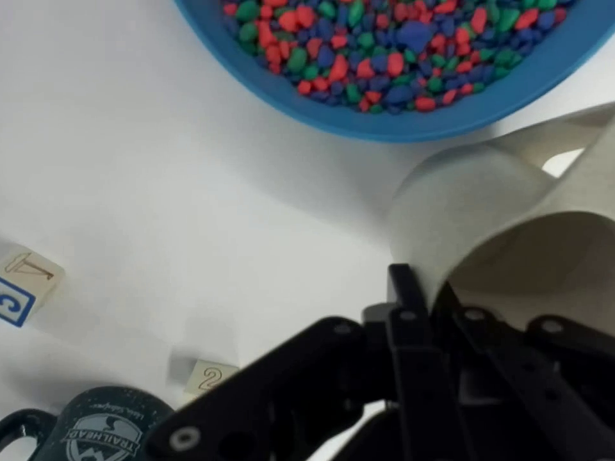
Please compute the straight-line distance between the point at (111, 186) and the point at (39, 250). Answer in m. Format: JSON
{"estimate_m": 0.071}
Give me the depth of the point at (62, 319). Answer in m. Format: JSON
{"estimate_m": 0.332}
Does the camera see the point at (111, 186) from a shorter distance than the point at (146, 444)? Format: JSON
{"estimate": false}
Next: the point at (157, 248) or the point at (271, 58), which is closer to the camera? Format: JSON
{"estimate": "point at (271, 58)"}
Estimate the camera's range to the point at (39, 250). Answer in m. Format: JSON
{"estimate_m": 0.306}
